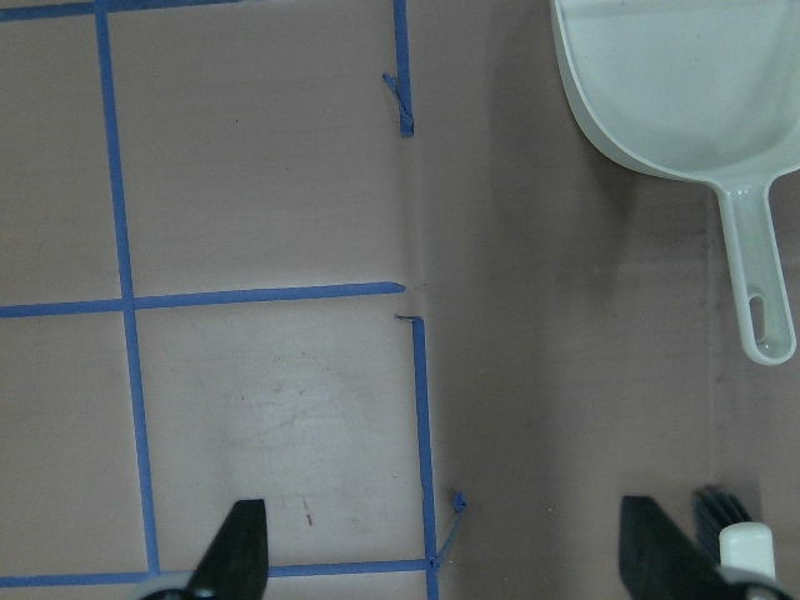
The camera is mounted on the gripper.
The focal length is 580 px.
**Lateral offset direction of the white dustpan relative to the TCP: left or right?**
Right.

**For the tool to point directly at the white dustpan, does it move up or down in the camera picture?**
Up.

**How far does the arm still need to advance before the fingertips are even with the white dustpan? [centimetres]**
Approx. 32.6 cm.

